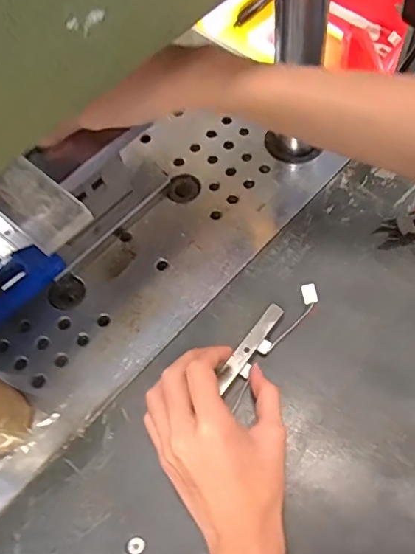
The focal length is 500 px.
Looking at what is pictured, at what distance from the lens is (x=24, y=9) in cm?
21.7

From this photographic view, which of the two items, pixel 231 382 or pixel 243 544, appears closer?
pixel 243 544

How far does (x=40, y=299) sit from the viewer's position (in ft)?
1.57

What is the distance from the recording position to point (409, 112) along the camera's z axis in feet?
1.08

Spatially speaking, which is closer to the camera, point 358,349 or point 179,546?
point 179,546

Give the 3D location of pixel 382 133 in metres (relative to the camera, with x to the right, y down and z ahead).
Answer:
(0.122, -0.098, 0.348)

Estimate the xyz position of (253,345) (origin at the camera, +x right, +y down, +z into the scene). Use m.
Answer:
(0.040, 0.060, 0.418)

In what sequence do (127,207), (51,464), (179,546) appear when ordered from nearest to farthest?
1. (179,546)
2. (51,464)
3. (127,207)

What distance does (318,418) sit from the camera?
0.39 m

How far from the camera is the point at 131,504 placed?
378 mm

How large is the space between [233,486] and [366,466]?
0.399 feet

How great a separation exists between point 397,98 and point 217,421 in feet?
0.80

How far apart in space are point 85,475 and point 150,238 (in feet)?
0.74

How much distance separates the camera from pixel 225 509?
318 millimetres

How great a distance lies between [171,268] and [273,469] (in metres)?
0.22

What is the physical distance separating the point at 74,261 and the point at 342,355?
265mm

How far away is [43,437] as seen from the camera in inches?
16.33

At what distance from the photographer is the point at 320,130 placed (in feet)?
1.20

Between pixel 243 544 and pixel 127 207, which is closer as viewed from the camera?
pixel 243 544

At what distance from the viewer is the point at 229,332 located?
0.44 meters

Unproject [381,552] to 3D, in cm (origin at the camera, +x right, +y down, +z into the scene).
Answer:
(13.0, 20.6, 33.9)

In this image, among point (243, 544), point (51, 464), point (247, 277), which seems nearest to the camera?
point (243, 544)

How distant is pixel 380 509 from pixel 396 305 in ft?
0.59
